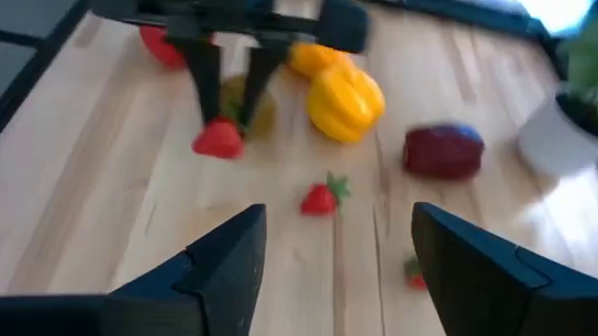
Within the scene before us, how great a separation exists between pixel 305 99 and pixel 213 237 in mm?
372

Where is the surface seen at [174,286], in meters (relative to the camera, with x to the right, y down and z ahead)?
(-0.022, 0.020, 0.063)

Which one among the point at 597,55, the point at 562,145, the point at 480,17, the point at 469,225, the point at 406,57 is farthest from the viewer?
the point at 480,17

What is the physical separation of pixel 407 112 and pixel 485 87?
0.542 feet

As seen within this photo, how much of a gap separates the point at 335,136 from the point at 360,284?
158 mm

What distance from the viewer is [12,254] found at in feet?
0.93

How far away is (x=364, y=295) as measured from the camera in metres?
0.32

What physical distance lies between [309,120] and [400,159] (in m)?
0.12

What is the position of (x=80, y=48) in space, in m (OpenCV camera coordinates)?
(-0.250, -0.137, 0.417)

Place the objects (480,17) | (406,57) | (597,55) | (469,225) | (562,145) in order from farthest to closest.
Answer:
(480,17) → (406,57) → (562,145) → (597,55) → (469,225)

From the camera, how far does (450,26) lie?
0.61 metres

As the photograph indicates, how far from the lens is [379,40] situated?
1.793ft

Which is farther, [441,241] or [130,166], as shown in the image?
[130,166]

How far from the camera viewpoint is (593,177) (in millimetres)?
464

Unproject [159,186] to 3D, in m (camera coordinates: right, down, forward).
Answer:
(-0.129, 0.017, 0.339)

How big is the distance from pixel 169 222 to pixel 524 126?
43.6cm

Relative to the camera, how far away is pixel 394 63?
1.707 feet

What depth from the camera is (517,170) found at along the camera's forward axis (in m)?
0.44

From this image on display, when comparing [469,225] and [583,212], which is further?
[583,212]

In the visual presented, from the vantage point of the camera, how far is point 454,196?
1.315 ft

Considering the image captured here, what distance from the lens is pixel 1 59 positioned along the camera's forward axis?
137.6cm

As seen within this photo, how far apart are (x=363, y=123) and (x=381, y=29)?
26.5 cm
